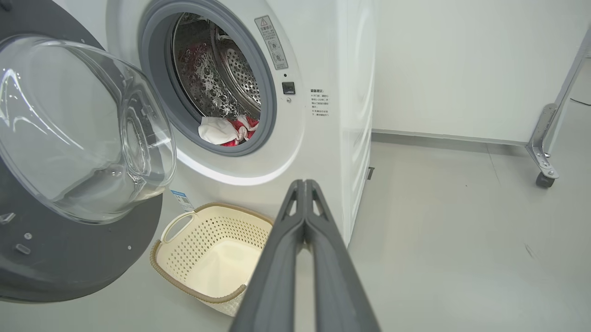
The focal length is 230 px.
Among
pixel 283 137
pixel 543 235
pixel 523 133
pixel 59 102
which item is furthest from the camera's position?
pixel 523 133

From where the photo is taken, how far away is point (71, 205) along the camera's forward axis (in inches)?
10.63

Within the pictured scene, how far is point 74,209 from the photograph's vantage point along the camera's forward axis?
0.895 ft

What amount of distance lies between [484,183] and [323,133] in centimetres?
71.0

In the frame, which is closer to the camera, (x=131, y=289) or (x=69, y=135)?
(x=69, y=135)

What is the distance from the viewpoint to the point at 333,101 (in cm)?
34.6

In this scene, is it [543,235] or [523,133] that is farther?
[523,133]

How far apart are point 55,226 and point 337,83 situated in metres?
0.39

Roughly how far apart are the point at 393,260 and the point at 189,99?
0.65m

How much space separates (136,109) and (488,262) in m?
0.82

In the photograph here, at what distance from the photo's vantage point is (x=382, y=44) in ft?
2.45

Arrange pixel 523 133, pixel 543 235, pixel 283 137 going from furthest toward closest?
pixel 523 133, pixel 543 235, pixel 283 137

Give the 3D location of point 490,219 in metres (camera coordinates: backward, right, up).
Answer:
(-0.641, 0.571, -0.109)

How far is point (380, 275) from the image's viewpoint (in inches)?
22.05

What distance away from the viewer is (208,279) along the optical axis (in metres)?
0.60

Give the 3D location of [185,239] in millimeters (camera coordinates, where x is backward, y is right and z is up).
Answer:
(-600, -292, -153)

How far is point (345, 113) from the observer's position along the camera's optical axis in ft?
1.18

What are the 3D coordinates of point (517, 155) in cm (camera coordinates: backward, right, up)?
(-84.5, 86.6, 10.2)

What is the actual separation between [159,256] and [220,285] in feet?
0.53

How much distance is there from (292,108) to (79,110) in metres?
0.30

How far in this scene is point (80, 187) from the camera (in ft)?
0.91

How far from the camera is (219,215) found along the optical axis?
0.64 metres
